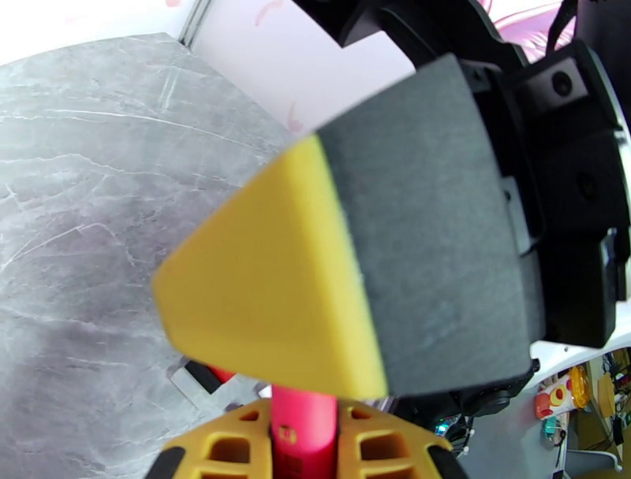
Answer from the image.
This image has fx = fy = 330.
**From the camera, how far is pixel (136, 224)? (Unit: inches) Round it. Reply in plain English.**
Judging by eye, pixel (136, 224) is 11 inches from the camera.

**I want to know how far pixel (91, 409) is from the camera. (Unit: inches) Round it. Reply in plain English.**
Relative to the camera, pixel (91, 409) sits at a depth of 7 inches.

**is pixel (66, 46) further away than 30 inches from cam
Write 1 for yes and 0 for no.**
0

